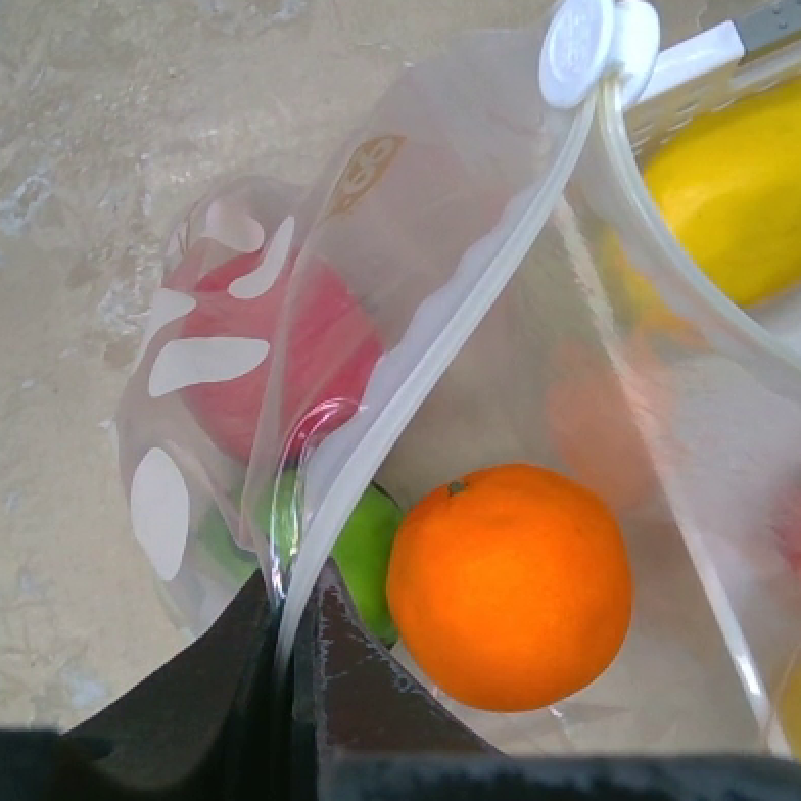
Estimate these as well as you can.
Let me know whether the orange located at (509, 583) exceeds 3 cm in width. Answer: Yes.
Estimate the real-world distance between the green fruit located at (366, 538) and the orange located at (509, 583). Measure in cm. A rough figure will do. Leave out the unit. Answer: 5
